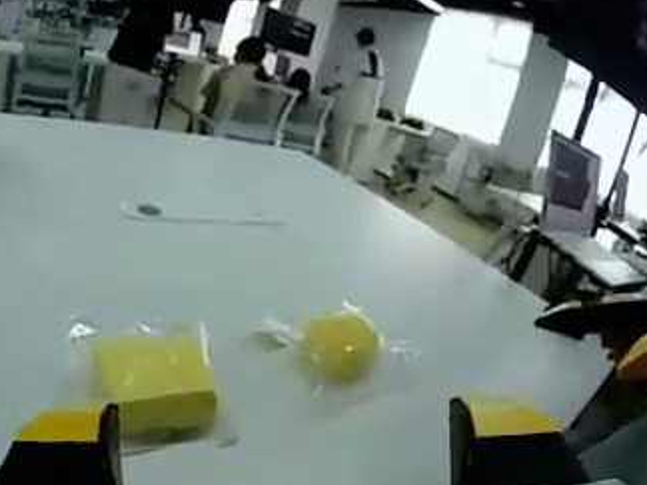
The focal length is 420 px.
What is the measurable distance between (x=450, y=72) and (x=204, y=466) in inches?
233.29

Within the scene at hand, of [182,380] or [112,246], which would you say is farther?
[112,246]

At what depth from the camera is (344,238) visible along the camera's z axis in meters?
0.803

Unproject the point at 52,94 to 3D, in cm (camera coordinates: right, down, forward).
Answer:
(-202.2, -108.7, 256.0)

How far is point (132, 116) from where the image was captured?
8.711ft

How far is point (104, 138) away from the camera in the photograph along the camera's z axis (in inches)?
36.07

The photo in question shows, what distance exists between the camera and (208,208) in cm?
72.8

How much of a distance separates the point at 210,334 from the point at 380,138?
4.420 meters

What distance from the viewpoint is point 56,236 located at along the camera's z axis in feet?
1.548

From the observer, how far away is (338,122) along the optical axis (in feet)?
12.659

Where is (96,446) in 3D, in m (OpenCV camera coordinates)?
(-0.048, 0.046, 0.075)

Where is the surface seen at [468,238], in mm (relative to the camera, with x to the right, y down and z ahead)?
(1457, -24, 4084)

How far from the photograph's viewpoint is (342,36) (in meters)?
6.397

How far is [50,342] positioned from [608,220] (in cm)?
200.7

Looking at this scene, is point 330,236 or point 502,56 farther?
point 502,56

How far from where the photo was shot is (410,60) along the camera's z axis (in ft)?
18.867

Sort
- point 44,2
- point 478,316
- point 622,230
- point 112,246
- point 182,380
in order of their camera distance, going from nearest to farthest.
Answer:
point 182,380 < point 112,246 < point 478,316 < point 622,230 < point 44,2

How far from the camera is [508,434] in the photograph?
7.7 centimetres

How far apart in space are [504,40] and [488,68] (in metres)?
0.456

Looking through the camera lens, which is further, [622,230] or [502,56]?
[502,56]

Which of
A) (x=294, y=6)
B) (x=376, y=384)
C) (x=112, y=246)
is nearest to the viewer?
(x=376, y=384)

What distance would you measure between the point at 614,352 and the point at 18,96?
3.483m

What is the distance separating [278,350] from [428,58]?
6017 mm
